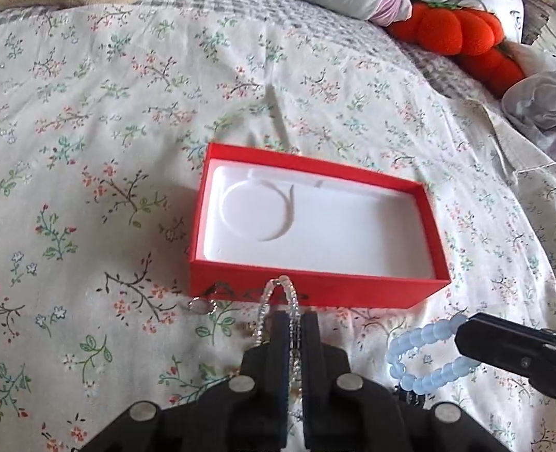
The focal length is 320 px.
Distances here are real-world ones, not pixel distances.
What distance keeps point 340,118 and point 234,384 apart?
14.73 inches

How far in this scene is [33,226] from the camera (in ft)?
0.613

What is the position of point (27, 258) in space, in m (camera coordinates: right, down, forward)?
(-0.179, 0.020, 0.173)

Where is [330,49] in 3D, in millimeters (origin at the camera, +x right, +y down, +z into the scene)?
(75, -263, 417)

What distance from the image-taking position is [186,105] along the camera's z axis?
323 mm

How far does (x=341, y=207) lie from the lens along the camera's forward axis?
0.776 feet

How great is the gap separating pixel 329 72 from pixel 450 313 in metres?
0.347

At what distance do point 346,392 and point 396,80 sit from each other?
0.497 m

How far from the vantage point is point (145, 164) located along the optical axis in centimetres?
25.0

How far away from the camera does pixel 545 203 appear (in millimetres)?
425

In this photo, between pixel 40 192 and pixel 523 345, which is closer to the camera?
pixel 523 345

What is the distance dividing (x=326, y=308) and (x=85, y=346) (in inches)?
6.73

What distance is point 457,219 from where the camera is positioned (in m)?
0.338

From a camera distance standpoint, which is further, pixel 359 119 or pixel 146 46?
pixel 359 119

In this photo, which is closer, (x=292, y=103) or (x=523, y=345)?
(x=523, y=345)

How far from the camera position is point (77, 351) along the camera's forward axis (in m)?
0.158

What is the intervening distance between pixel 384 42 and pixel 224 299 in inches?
25.15

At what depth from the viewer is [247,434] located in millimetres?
64

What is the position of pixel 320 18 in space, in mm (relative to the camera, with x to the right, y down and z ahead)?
(80, -418, 536)

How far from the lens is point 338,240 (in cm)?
22.1

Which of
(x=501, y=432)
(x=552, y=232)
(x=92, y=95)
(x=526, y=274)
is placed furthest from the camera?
(x=552, y=232)

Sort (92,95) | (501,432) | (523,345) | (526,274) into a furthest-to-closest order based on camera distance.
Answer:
1. (526,274)
2. (92,95)
3. (501,432)
4. (523,345)

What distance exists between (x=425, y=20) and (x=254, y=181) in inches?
29.53
